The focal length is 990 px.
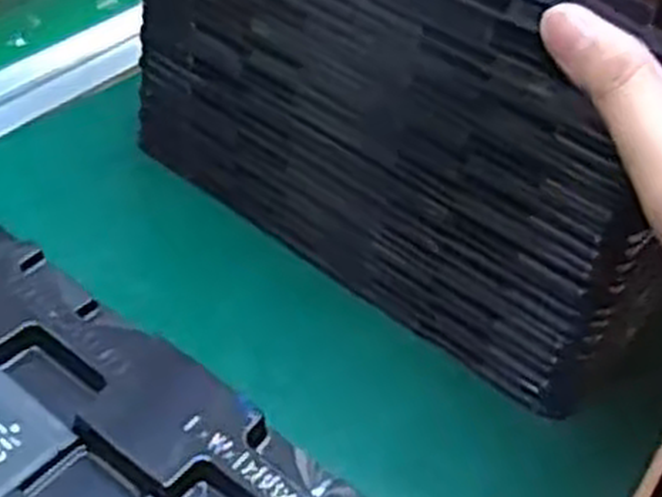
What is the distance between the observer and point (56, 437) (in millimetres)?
295

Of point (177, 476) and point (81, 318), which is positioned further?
point (81, 318)

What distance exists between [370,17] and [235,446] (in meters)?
0.147

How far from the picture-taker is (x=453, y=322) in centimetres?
38.0

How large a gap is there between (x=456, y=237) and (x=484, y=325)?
3.7 centimetres

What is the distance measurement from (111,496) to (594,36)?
0.186 metres

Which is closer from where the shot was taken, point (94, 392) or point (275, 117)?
point (94, 392)

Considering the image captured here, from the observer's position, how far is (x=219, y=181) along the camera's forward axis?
42.8cm

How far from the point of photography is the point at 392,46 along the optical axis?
0.331 metres

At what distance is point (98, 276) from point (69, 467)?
0.404 ft

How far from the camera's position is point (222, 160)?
0.419m

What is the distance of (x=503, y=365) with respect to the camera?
379mm

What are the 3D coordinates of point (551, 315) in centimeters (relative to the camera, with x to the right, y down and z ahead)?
(7.6, 2.3, 35.3)

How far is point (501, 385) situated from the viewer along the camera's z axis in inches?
14.97

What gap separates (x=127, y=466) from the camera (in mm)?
291

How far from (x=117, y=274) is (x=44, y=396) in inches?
3.98

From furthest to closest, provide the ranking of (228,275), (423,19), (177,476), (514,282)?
(228,275) → (514,282) → (423,19) → (177,476)

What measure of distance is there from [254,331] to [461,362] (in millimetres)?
80

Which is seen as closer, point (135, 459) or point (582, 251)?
point (135, 459)

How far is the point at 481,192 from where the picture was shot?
1.123ft

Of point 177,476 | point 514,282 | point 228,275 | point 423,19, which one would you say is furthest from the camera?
point 228,275

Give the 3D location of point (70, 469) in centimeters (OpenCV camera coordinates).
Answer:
(-7.5, 6.3, 28.7)

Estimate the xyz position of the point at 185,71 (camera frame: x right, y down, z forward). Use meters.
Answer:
(-0.061, -0.074, 0.408)
